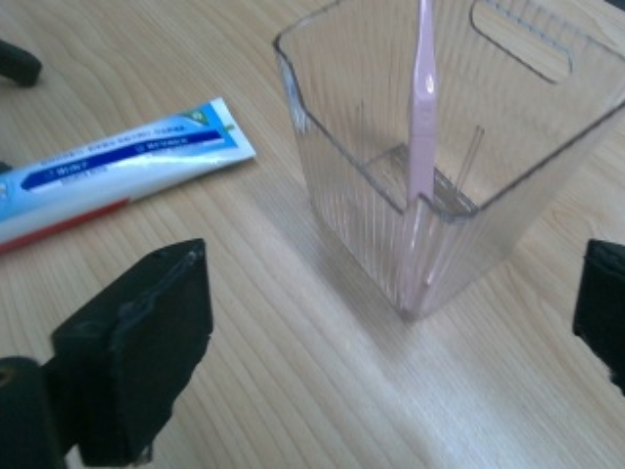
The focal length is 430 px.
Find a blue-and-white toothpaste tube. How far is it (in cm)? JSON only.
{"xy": [79, 186], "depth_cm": 23.1}
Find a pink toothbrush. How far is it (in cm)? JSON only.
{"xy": [420, 118], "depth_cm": 18.7}
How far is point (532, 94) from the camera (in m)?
0.182
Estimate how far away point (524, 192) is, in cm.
14.5
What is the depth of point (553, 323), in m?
0.217
